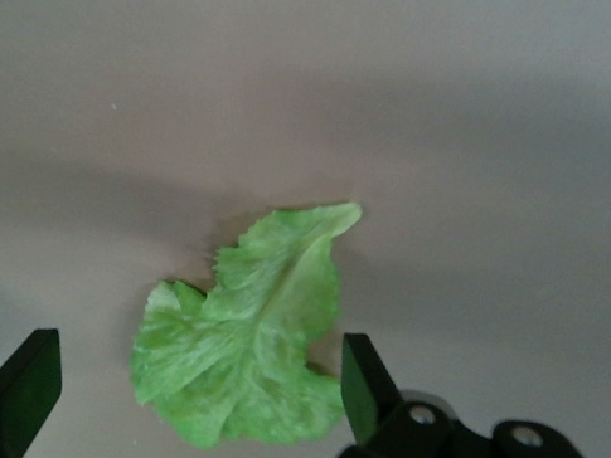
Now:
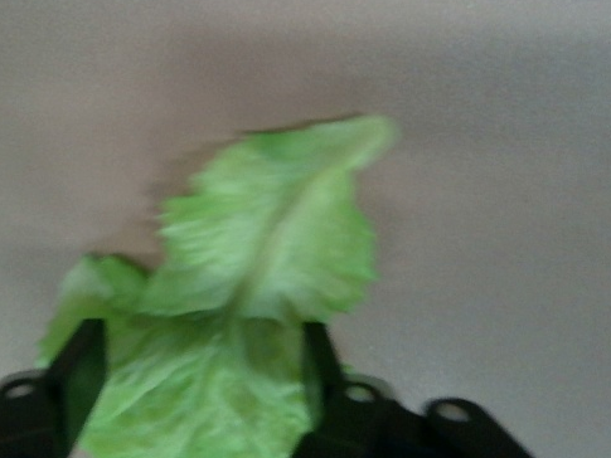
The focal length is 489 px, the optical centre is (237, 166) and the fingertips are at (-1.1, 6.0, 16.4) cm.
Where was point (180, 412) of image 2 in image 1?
[225, 388]
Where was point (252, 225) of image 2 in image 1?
[272, 267]
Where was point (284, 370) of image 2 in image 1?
[292, 362]
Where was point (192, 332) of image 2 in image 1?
[230, 334]
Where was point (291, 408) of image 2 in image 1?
[302, 389]
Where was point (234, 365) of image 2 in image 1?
[260, 358]
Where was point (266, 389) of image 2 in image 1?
[283, 375]
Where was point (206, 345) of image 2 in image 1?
[241, 343]
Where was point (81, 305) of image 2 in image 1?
[159, 312]
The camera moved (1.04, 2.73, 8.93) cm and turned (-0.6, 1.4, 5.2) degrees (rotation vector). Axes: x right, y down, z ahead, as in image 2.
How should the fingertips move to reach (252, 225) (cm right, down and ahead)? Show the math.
Match in image 1: (272, 267)
Lens distortion: small
With the camera's turn undone = (272, 267) rotated by (0.6, -1.4, -5.2) degrees = (269, 258)
Shift in y = 258 − 225 = 33 px
Pixels from centre = 258 − 166 = 92 px
Depth = (focal length × move down − pixels from centre × move ahead) ÷ shift = (489 × 2.73 − 92 × 8.93) ÷ 33 = (1334.97 − 821.56) ÷ 33 = 513.41 ÷ 33 = 15.6 cm
Right of the camera = (x − centre x) × depth ÷ focal length = (252 − 237) × 15.6 ÷ 489 = 0.5 cm
Down from the camera = (y − centre y) × depth ÷ focal length = (225 − 166) × 15.6 ÷ 489 = 1.9 cm
From the fingertips = (right, down, depth) − fingertips = (0.5, 1.9, 15.6) − (-1.1, 6.0, 16.4) = (1.6, -4.1, -0.8) cm
If I closed now, would that point be between the fingertips? no
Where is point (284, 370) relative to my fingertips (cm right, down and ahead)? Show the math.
Match in image 1: (292, 362)
Lens distortion: small
With the camera's turn undone = (292, 362) rotated by (0.6, -1.4, -5.2) degrees = (297, 350)
Shift in y = 350 − 370 = -20 px
Pixels from centre = 350 − 166 = 184 px
Depth = (focal length × move down − pixels from centre × move ahead) ÷ shift = (489 × 2.73 − 184 × 8.93) ÷ (-20) = (1334.97 − 1643.12) ÷ (-20) = -308.15 ÷ (-20) = 15.4 cm
Right of the camera = (x − centre x) × depth ÷ focal length = (284 − 237) × 15.4 ÷ 489 = 1.5 cm
Down from the camera = (y − centre y) × depth ÷ focal length = (370 − 166) × 15.4 ÷ 489 = 6.4 cm
From the fingertips = (right, down, depth) − fingertips = (1.5, 6.4, 15.4) − (-1.1, 6.0, 16.4) = (2.6, 0.4, -1.0) cm
If I closed now, would that point be between the fingertips? maybe
